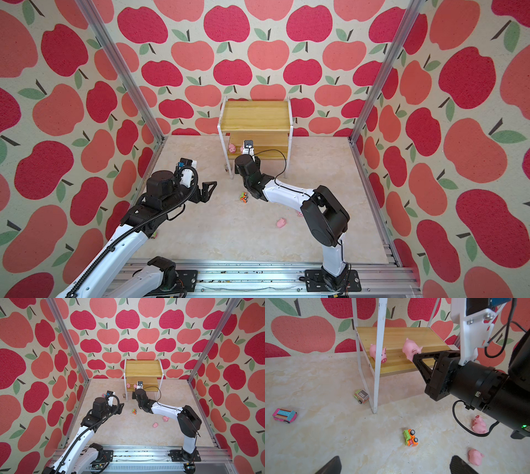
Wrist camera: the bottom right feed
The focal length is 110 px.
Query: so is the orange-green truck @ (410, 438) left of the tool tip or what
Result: No
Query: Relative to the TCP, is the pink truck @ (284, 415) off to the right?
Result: No
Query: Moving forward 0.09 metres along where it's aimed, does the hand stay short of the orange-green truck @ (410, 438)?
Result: Yes
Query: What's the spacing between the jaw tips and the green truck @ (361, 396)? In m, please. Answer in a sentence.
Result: Distance from the claw tips to the green truck @ (361, 396) is estimated at 0.292 metres.
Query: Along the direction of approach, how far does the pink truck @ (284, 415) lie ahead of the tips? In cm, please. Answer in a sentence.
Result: The fingertips would draw even with the pink truck @ (284, 415) after a forward move of 17.8 centimetres.
